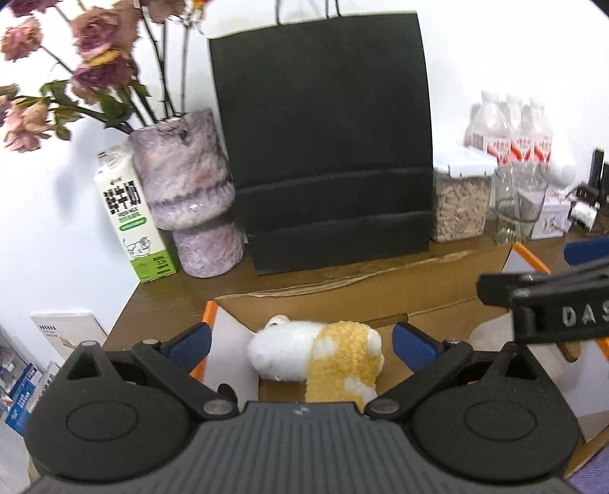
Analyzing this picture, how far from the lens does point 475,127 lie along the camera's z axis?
37.4cm

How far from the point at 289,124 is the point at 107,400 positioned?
323mm

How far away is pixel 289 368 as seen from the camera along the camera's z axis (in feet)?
0.732

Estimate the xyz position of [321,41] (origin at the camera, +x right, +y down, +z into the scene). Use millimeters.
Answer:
(22, -244, 258)

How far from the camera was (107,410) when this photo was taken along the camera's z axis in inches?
1.87

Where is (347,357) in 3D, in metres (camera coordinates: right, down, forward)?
(0.034, 0.078, 0.201)

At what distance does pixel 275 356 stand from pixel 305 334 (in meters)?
0.031

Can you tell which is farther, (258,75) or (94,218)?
(94,218)

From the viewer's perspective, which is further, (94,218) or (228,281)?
(94,218)

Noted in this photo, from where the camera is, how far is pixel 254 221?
0.371 meters

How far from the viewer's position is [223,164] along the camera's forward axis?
1.219 feet

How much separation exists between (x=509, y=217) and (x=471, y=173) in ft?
0.337

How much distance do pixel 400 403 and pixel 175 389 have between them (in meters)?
0.059

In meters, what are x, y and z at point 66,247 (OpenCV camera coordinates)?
(-0.592, -0.017, 0.531)

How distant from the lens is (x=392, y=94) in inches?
11.08

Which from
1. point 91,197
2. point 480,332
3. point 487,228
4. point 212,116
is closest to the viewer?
point 480,332

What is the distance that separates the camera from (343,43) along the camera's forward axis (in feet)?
0.843

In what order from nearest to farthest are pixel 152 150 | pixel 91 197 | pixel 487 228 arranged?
pixel 152 150 → pixel 487 228 → pixel 91 197

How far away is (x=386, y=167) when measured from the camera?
0.333 m

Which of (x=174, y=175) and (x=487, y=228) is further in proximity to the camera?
(x=487, y=228)

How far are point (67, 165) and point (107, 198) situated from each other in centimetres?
22.8

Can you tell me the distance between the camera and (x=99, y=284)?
0.590 metres

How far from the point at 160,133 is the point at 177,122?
1.01 inches
